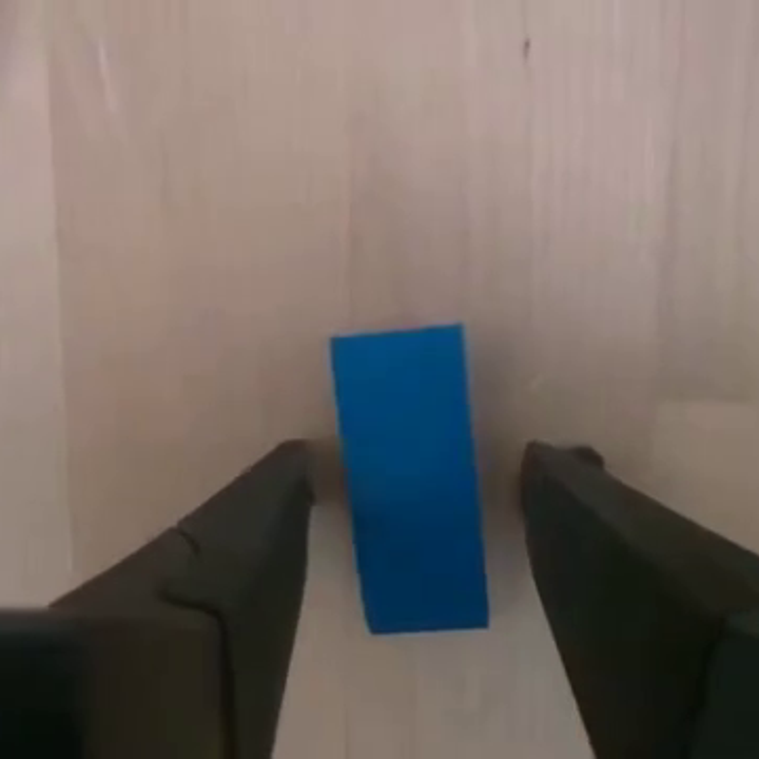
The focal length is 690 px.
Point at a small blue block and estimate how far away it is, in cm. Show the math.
Location: (401, 380)
Edges: (396, 332), (424, 631)
Apparent span = sqrt((424 - 396)^2 + (631 - 332)^2) = 300 px
Real span ≈ 4.0 cm
Distance = focal length * real span / apparent span = 690 * 4.0 / 300 = 9.2 cm
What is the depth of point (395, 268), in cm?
9.2
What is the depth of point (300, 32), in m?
0.09
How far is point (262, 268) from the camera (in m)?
0.09
